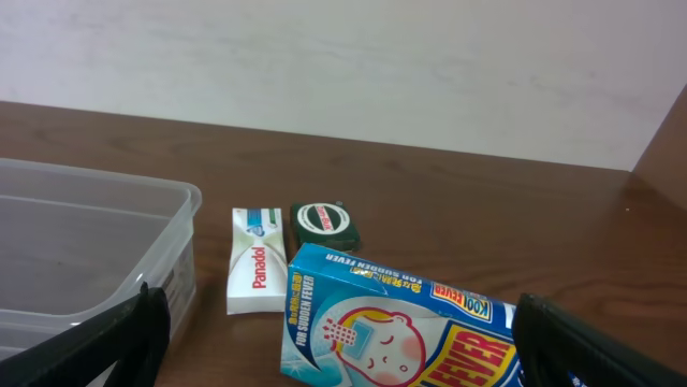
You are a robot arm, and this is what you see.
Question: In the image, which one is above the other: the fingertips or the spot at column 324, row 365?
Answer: the fingertips

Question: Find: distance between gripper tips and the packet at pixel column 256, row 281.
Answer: around 204 mm

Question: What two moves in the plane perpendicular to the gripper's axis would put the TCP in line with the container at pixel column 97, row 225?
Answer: left: 206 mm / down: 75 mm

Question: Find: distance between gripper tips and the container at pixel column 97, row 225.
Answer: around 283 mm

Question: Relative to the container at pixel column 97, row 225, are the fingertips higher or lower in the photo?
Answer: lower

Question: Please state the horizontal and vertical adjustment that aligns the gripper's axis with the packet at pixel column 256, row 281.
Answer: left: 70 mm / down: 112 mm

